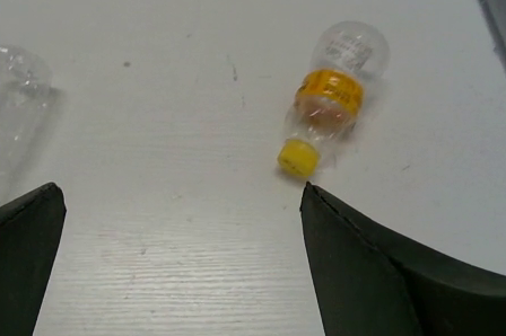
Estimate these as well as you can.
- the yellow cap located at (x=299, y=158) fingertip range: 0.237 m
